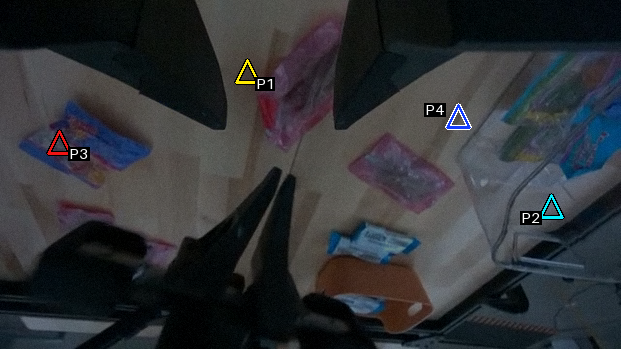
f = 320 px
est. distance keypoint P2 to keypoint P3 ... 20.7 inches
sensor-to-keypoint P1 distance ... 9.7 inches
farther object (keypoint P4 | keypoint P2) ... Keypoint P2
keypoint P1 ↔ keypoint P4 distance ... 7.4 inches
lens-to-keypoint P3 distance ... 10.9 inches
